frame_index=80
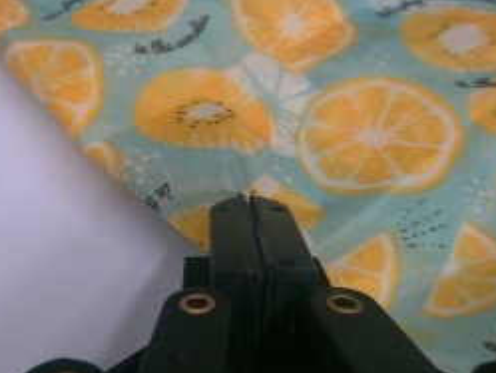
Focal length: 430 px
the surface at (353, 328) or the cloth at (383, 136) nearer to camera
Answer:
the surface at (353, 328)
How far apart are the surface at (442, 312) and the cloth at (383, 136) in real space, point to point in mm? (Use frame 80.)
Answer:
60 mm
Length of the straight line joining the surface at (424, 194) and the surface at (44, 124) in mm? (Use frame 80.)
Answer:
125 mm
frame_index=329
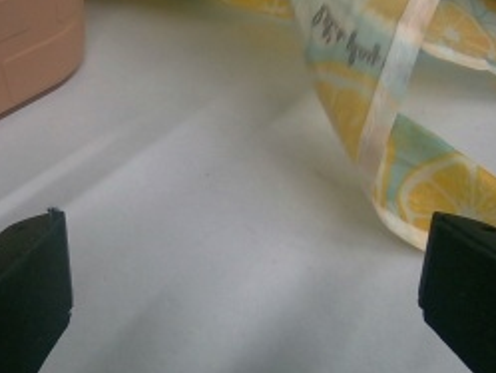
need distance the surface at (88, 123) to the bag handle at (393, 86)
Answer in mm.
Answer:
108 mm
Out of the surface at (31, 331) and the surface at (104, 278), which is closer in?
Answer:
the surface at (31, 331)
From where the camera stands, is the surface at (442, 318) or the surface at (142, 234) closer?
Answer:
the surface at (442, 318)
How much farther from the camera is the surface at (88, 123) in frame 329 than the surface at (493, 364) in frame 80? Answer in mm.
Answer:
97 mm
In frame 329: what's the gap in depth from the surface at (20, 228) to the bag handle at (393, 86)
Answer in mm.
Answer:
63 mm
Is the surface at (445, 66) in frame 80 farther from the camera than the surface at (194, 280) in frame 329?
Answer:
yes
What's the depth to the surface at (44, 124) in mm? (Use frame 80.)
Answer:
149 mm
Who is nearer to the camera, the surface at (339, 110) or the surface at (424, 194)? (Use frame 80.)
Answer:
the surface at (424, 194)
